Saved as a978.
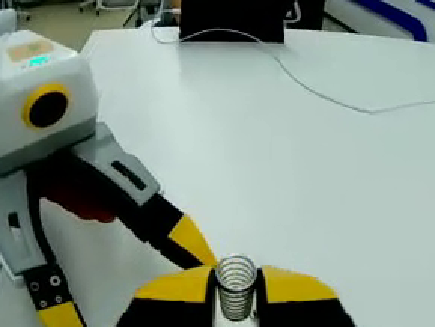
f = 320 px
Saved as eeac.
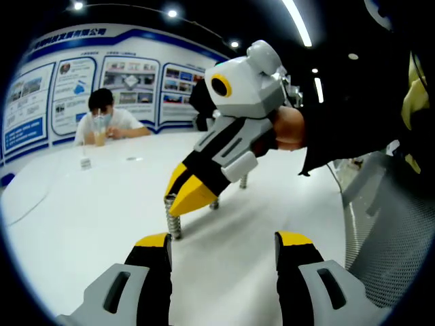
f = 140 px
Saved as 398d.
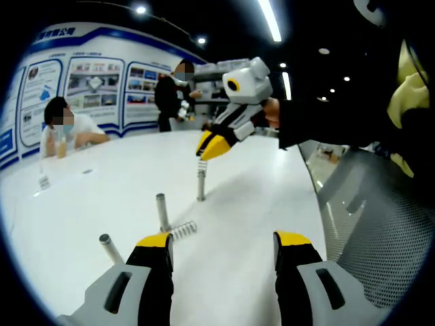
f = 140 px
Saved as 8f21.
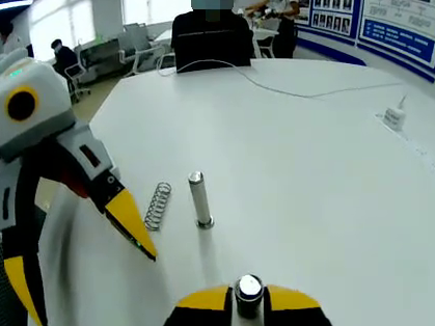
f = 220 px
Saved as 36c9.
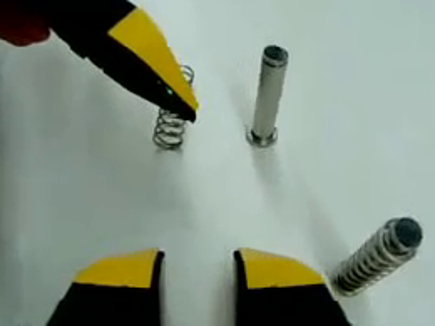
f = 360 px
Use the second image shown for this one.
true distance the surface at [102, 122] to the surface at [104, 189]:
0.60 meters
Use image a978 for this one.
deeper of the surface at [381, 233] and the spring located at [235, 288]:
the surface at [381, 233]
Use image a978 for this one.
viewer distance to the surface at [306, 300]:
0.08 meters
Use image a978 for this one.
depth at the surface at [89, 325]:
0.20 meters
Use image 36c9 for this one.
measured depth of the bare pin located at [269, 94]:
0.16 meters
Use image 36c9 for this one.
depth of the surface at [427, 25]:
0.25 meters
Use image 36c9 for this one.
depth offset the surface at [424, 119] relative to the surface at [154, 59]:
0.07 meters
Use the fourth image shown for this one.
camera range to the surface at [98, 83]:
3.91 meters
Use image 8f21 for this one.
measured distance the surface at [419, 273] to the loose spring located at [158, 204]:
0.27 meters
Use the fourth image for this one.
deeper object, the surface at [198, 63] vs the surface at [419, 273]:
the surface at [198, 63]
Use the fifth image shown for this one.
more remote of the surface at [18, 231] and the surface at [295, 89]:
the surface at [295, 89]
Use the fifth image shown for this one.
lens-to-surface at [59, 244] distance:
0.15 meters
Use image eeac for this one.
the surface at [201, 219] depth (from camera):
0.20 meters
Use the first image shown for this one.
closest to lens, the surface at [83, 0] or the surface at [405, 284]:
the surface at [405, 284]
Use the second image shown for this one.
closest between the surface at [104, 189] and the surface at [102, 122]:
the surface at [104, 189]
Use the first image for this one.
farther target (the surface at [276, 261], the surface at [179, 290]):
the surface at [276, 261]
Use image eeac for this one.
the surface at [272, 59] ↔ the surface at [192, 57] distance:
2.86 meters
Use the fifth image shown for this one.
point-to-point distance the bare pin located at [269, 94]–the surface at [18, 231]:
0.14 meters
